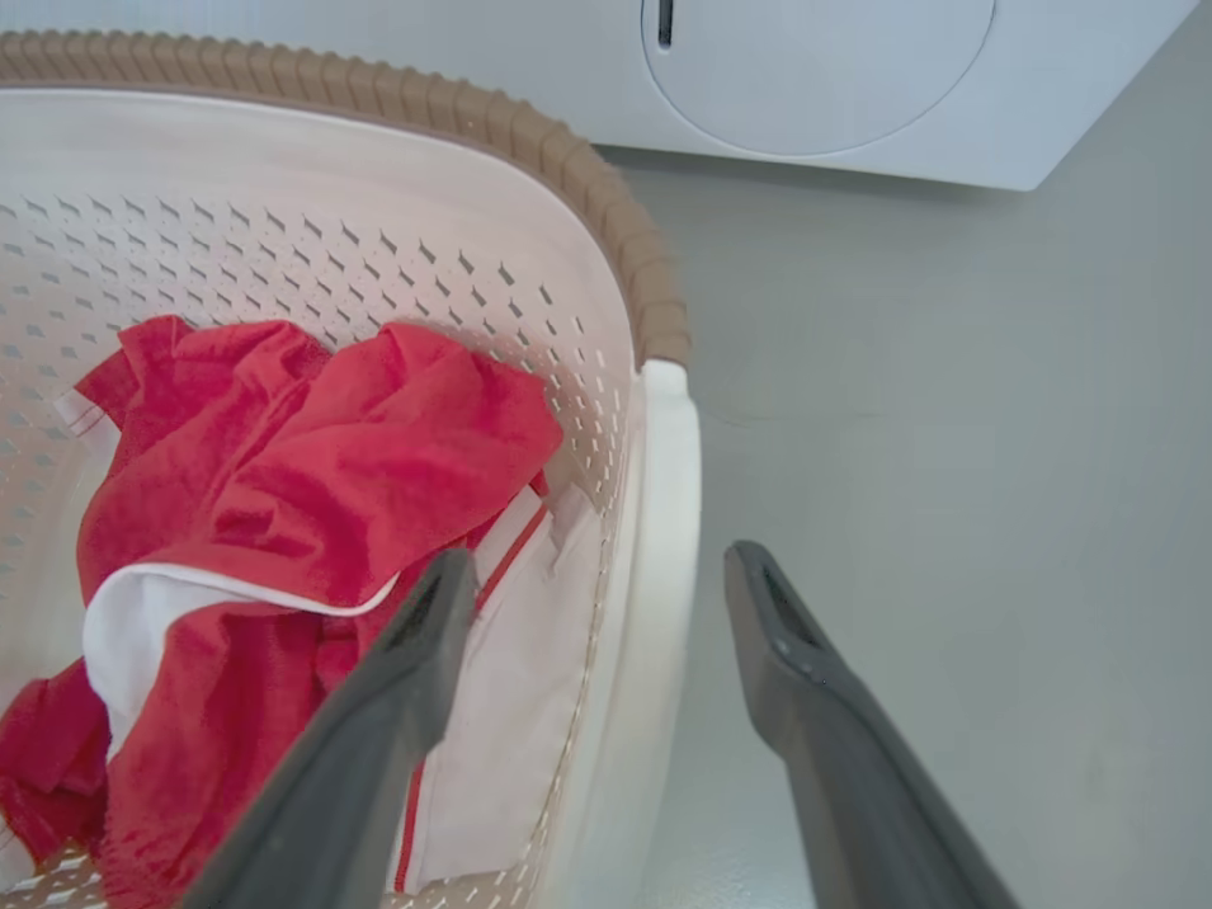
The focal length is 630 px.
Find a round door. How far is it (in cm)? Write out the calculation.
Position in the image: (817, 64)
Edges: (654, 78), (960, 78)
Span in the image = 960 − 654 = 306 px
Real span ≈ 9.3 cm
Depth = focal length × real span / span in the image = 630 × 9.3 / 306 = 19.1 cm
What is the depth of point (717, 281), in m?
0.271
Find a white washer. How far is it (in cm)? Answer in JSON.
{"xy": [1059, 102], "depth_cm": 18.3}
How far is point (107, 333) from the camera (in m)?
0.235
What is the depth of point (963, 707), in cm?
23.0
